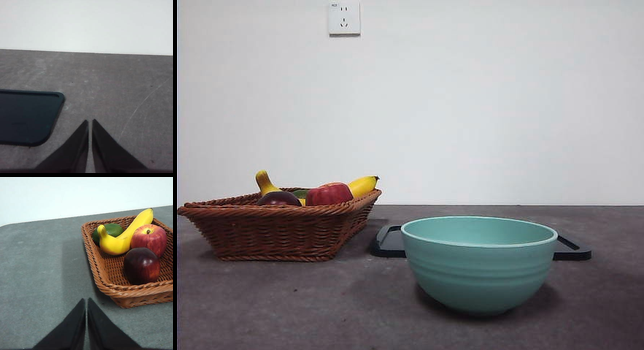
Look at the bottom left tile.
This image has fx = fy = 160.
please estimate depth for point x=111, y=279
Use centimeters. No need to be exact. About 31cm.
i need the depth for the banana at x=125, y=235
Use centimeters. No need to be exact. About 38cm.
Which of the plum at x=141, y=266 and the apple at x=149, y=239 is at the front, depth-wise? The plum.
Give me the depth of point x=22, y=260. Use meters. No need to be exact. About 0.42m.
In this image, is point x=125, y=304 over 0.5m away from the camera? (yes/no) No.
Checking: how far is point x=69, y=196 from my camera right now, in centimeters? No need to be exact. About 65cm.
